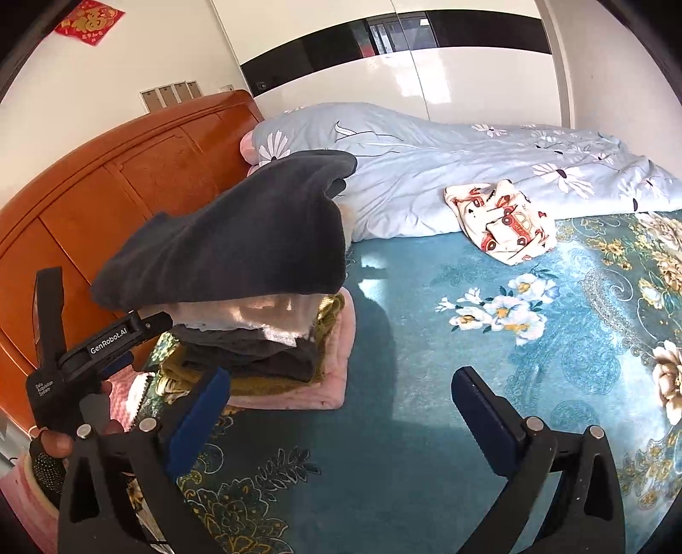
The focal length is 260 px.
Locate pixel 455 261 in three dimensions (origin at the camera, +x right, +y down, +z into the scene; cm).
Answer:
(22.6, -6.5, 48.4)

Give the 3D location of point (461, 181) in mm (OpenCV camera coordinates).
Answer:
(329, -307, 615)

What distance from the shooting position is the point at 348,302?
1.546ft

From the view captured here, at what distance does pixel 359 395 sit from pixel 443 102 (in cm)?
163.5

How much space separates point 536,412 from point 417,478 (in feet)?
0.570

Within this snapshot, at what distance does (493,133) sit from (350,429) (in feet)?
4.160

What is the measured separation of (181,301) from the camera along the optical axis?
22.6cm

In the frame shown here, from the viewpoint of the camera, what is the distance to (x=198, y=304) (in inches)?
9.74

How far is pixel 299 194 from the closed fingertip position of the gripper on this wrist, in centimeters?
14.0

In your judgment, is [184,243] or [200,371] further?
[200,371]

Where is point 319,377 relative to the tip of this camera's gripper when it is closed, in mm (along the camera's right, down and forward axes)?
(-33, 84, 234)

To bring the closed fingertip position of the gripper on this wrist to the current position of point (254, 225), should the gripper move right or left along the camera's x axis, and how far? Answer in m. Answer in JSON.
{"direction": "left", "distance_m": 0.072}

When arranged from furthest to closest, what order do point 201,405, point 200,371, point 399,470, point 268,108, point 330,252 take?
point 268,108 → point 200,371 → point 399,470 → point 330,252 → point 201,405

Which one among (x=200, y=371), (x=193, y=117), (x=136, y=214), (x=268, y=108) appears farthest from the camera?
(x=268, y=108)

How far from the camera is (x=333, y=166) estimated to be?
0.225 metres

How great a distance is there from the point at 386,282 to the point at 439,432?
297 mm

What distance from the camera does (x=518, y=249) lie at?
0.417 m

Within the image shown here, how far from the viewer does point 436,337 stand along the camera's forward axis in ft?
1.263

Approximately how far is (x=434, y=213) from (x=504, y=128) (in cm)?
94.5

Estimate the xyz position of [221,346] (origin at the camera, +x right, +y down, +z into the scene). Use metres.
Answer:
(-0.169, 0.074, 0.338)

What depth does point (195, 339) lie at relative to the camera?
34.1 cm

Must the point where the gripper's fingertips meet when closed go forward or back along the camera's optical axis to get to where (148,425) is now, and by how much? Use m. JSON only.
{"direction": "back", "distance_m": 0.071}

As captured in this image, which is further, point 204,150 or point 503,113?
point 503,113

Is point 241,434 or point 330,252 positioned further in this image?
point 241,434

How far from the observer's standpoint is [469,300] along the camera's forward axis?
41.0 cm

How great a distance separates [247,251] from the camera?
0.202 m

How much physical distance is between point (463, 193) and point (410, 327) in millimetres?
355
